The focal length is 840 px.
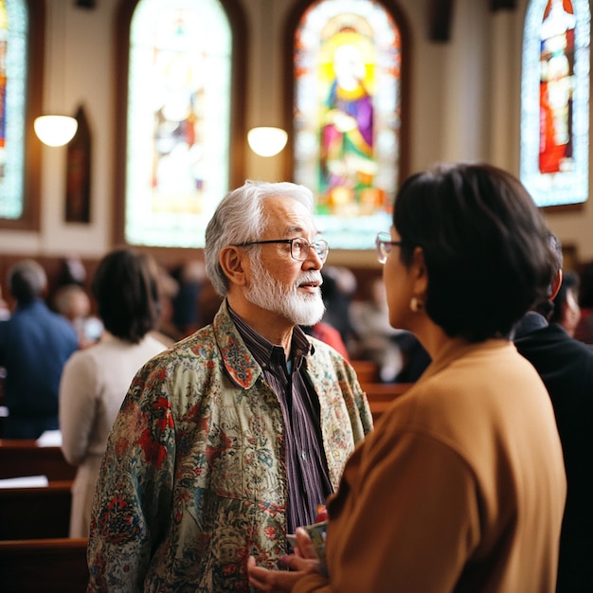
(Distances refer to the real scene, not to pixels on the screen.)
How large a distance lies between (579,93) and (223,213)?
805 cm

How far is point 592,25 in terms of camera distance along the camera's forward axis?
343 inches

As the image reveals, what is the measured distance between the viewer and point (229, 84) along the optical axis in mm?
10266

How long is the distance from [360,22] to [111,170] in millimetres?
3678

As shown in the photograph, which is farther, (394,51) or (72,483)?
(394,51)

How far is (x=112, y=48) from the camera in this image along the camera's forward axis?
9.74 meters

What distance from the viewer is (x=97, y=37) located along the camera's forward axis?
31.7 feet

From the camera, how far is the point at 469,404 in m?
1.12

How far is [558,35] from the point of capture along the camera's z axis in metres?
9.31

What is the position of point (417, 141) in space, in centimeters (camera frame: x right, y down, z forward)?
(151, -194, 1050)

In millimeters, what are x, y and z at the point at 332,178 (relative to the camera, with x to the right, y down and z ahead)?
(445, -1476, 10516)

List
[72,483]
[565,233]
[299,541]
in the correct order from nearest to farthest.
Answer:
[299,541] < [72,483] < [565,233]

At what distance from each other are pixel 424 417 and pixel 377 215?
9.51 m

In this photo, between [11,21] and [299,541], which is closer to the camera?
[299,541]

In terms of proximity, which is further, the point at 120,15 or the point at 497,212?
the point at 120,15

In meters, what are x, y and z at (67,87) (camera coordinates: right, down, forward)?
(-2.58, -2.36, 9.48)

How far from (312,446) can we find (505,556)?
30.7 inches

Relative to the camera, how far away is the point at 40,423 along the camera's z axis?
14.5ft

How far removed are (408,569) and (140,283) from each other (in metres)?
1.72

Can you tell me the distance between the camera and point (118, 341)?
2.67 m

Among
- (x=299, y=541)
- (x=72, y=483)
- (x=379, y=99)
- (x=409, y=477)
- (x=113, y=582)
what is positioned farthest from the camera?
(x=379, y=99)

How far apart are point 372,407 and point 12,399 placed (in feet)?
6.19

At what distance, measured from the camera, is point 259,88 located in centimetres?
1024
